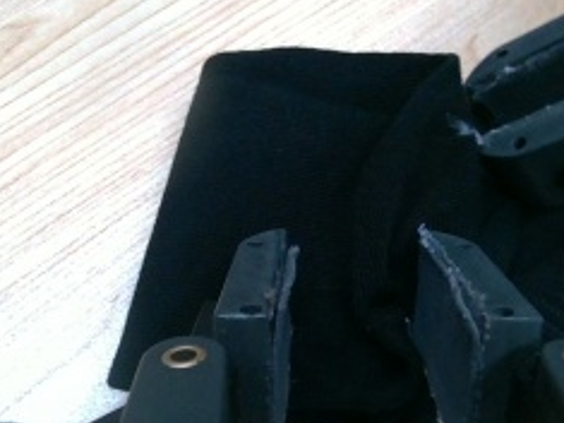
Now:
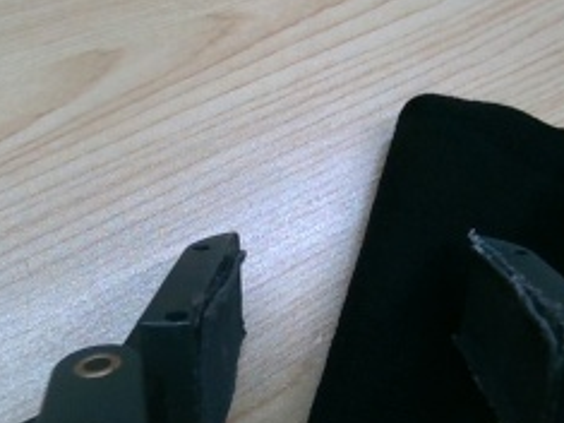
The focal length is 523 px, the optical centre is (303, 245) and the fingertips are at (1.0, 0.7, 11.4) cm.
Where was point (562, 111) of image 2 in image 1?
[365, 40]
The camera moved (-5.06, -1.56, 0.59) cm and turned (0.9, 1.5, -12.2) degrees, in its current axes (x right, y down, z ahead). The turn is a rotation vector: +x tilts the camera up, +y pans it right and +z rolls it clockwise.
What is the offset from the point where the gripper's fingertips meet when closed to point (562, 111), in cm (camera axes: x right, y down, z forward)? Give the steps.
In image 1: (365, 40)
Lens distortion: small
Corrected for the turn = (365, 40) rotated by (-0.9, -1.5, 12.2) degrees = (392, 66)
Shift in x = 392 - 562 = -170 px
Pixels from centre = 392 - 303 = 89 px
Depth = (focal length · move right - pixels from centre · move ahead) / shift = (523 · (-5.06) - 89 · 0.59) / (-170) = (-2646.38 - 52.51) / (-170) = -2698.89 / (-170) = 15.9 cm
Right of the camera = (x - centre x) · depth / focal length = (562 - 303) · 15.9 / 523 = 7.9 cm
Down from the camera = (y - centre y) · depth / focal length = (111 - 245) · 15.9 / 523 = -4.1 cm
From the fingertips = (right, down, depth) - fingertips = (7.9, -4.1, 15.9) - (1.0, 0.7, 11.4) = (6.9, -4.8, 4.5) cm
Would the fingertips close on that exact spot? no
